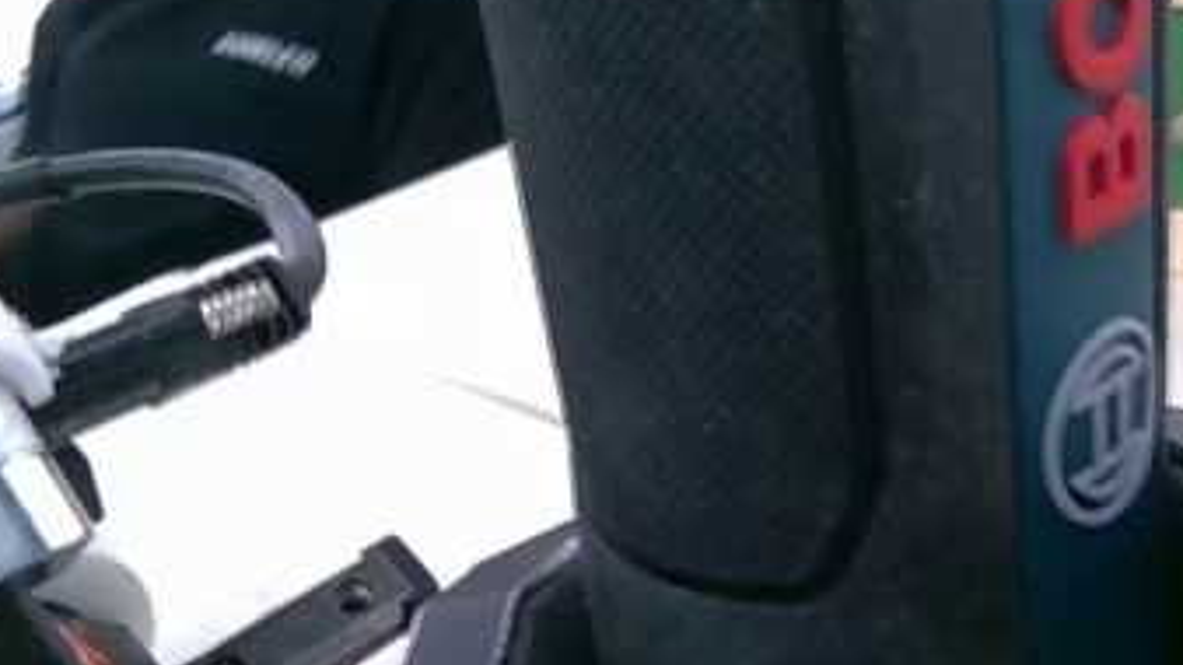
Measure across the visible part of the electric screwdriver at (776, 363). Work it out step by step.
True size ≈ 3.1 cm
Endpoints: (559, 368), (1164, 355)
Apparent size = √((1164 − 559)² + (368 − 355)²) = 605 px
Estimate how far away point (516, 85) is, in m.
0.067
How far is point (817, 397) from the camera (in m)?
0.064
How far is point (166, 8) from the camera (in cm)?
93.7
